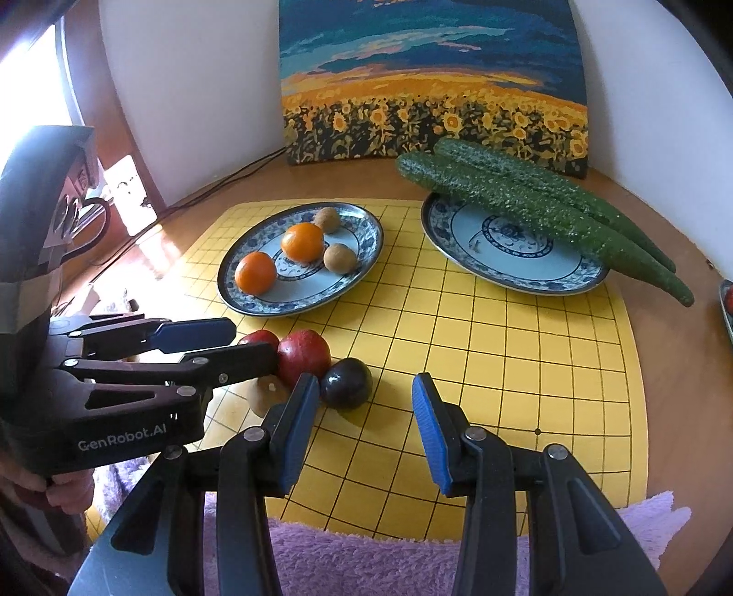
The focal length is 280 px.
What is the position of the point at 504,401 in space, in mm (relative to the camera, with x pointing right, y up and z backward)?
(76, -52, -136)

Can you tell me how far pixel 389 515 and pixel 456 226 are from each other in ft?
0.727

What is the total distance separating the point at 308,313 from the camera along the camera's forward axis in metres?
0.199

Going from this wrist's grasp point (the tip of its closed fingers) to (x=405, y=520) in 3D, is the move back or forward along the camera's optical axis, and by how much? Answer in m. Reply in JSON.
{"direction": "back", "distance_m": 0.024}

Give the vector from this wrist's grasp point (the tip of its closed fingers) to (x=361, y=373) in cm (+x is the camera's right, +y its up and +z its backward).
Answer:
(-0.4, 0.4, -0.8)

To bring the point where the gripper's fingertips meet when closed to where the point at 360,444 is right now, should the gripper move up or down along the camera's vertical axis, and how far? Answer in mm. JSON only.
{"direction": "down", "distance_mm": 35}

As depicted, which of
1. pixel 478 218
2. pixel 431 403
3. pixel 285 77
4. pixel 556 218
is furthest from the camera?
pixel 285 77

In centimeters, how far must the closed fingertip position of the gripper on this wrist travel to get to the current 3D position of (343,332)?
6.1

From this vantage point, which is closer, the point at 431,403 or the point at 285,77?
the point at 431,403

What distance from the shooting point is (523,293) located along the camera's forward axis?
18.2cm

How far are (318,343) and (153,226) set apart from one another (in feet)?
1.637

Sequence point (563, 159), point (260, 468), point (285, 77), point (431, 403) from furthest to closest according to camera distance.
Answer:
point (285, 77), point (563, 159), point (431, 403), point (260, 468)

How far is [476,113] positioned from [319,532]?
469mm

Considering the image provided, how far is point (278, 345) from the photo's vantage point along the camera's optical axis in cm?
15.5

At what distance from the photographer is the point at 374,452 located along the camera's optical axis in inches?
5.16

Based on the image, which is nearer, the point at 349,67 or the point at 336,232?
the point at 336,232

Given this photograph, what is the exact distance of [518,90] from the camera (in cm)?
26.8

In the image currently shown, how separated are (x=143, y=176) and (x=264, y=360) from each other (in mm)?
539

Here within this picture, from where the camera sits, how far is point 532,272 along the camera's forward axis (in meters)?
0.186

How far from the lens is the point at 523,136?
0.997 ft

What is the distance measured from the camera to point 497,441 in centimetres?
7.1

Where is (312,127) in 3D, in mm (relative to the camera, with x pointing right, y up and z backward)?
(-88, 291, -385)

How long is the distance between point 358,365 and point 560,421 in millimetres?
119

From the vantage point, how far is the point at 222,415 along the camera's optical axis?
15.4cm

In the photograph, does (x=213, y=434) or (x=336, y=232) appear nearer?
(x=213, y=434)

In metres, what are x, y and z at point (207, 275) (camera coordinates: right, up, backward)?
(-0.163, 0.033, -0.255)

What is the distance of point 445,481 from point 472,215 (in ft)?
0.770
